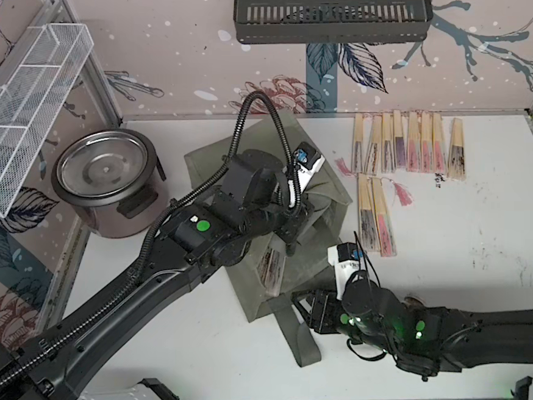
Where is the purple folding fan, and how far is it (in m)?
(398, 131), 1.188 m
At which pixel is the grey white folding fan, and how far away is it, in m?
(457, 149), 1.148 m
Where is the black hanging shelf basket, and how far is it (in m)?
(266, 10), 0.956 m
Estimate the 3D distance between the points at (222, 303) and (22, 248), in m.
0.42
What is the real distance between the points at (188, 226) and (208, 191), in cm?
6.5
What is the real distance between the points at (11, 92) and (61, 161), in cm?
17.5
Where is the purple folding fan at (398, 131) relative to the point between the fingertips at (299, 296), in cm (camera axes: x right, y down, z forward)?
26.2, -31.6, 38.8
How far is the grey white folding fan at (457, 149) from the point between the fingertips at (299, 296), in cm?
59.8
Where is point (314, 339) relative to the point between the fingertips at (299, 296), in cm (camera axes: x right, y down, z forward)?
2.7, 9.8, 4.4
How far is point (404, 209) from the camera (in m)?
1.04
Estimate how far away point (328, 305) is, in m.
0.70
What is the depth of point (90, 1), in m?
1.02
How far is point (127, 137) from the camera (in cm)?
95.8
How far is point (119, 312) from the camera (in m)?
0.45
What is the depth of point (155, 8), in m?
1.04
